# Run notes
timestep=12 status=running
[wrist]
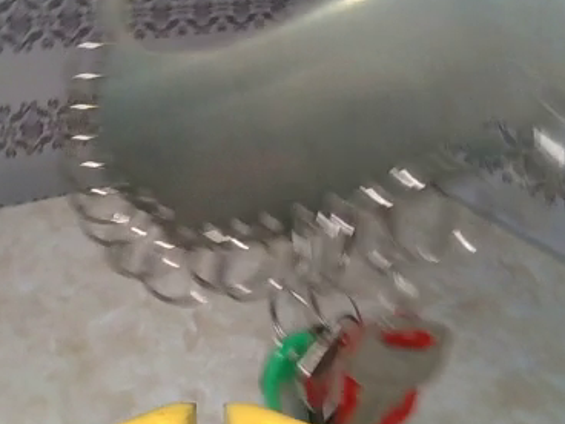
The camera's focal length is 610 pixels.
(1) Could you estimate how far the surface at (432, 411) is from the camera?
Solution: 486 mm
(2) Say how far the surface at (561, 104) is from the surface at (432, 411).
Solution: 419 mm
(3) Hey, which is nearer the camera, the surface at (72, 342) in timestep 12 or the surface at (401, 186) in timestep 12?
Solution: The surface at (401, 186) in timestep 12
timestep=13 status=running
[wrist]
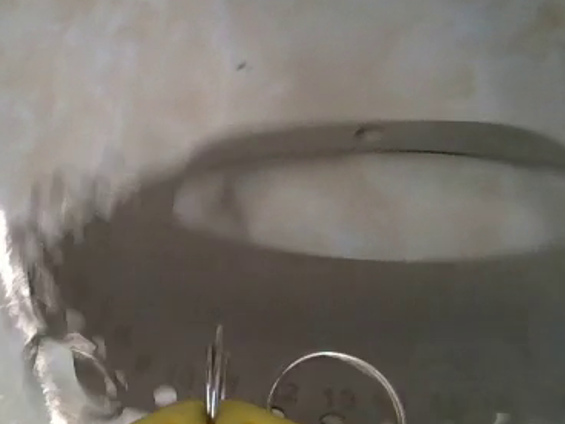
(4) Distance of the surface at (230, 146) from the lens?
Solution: 197 mm
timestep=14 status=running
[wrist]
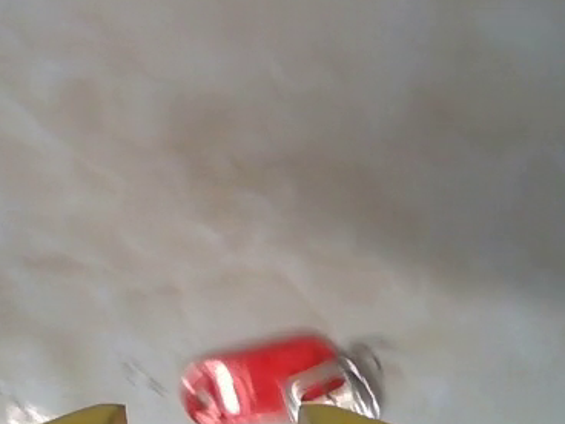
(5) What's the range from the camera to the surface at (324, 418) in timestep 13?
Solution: 179 mm
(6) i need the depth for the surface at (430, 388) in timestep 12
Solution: 507 mm
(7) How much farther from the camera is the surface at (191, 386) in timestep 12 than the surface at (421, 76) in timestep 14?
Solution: 304 mm
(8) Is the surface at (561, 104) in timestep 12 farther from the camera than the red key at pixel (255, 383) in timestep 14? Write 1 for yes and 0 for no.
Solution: 0
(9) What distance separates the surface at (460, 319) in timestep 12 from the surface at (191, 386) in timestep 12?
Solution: 266 mm
